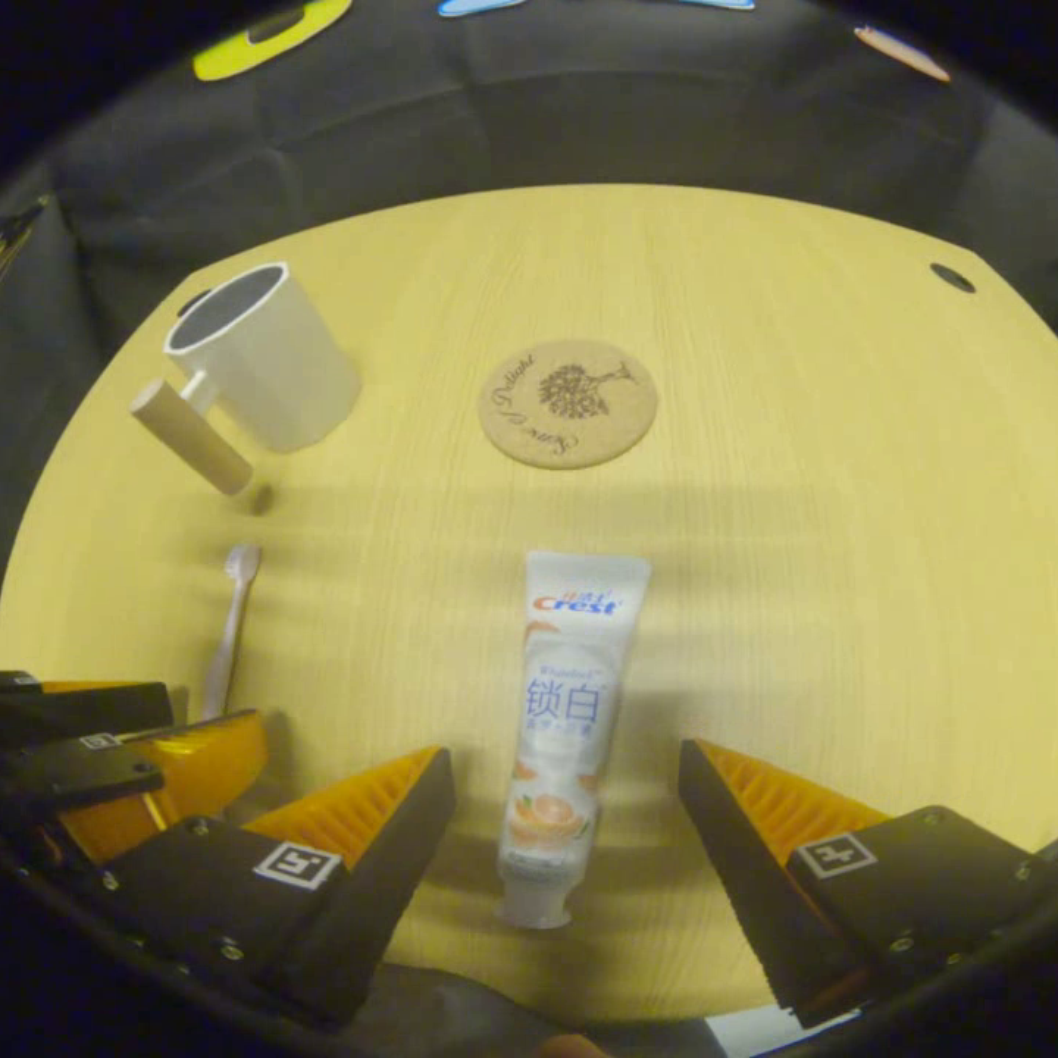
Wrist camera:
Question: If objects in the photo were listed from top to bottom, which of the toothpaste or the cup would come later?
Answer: the toothpaste

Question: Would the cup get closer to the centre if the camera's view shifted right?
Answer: no

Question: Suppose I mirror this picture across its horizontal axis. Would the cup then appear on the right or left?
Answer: left

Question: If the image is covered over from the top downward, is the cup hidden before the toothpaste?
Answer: yes

